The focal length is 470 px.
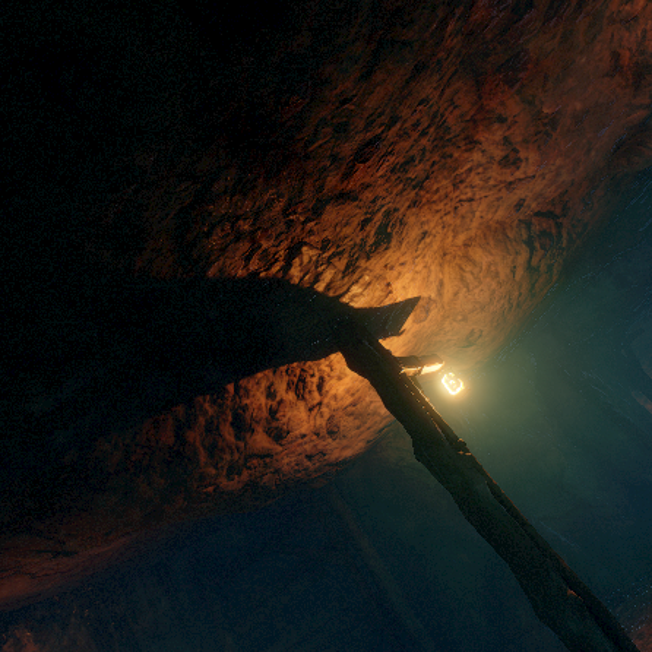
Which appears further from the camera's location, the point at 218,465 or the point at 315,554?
the point at 315,554

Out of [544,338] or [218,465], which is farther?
[544,338]

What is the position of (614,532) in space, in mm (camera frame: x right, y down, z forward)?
(6167, 4461, 10805)

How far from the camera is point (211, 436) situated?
5.73 meters

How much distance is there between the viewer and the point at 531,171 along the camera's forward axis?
6.52 metres

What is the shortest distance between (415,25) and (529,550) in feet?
14.6

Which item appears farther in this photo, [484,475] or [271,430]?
[271,430]

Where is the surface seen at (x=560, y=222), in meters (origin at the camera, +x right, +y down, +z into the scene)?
(3.84, -1.72, 8.16)

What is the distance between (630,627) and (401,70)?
8360 mm

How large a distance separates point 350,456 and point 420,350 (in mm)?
2373

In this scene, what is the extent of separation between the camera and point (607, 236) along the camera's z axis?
10.9 metres

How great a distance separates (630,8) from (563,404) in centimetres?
1074

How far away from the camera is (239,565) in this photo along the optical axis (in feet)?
33.5

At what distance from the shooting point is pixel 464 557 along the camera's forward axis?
35.3ft

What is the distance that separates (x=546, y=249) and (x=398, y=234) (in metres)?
3.98

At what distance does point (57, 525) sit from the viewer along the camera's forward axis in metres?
5.10

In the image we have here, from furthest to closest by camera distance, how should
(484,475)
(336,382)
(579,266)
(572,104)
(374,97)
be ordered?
1. (579,266)
2. (336,382)
3. (572,104)
4. (484,475)
5. (374,97)

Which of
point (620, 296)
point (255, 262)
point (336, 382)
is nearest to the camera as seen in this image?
point (255, 262)

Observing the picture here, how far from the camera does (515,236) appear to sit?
7.79 meters

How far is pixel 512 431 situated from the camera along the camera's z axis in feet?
40.1

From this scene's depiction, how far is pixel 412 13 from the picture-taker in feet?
10.7

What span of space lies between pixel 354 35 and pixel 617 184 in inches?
266

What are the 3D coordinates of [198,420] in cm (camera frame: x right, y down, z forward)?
(-154, 112, 546)
